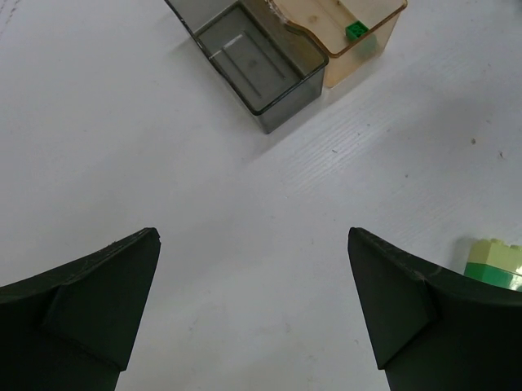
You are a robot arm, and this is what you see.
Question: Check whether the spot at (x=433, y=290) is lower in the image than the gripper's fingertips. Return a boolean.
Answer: True.

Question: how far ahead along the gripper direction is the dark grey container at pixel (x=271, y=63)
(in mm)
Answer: 248 millimeters forward.

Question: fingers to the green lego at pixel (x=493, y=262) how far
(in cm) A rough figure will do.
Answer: My estimate: 22 centimeters.

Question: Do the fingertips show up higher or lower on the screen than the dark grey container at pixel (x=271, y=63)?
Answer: The fingertips are lower in the picture.

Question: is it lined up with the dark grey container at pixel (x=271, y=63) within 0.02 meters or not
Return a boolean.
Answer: false

